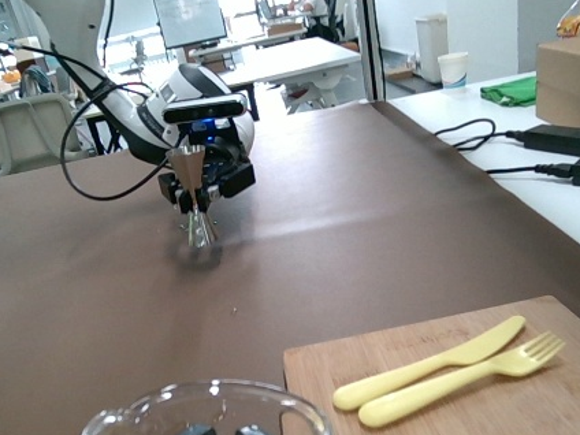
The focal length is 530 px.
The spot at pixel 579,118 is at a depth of 34.7in.
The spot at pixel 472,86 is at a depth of 54.6in.
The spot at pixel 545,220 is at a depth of 24.8in.
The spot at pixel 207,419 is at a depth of 6.7in.
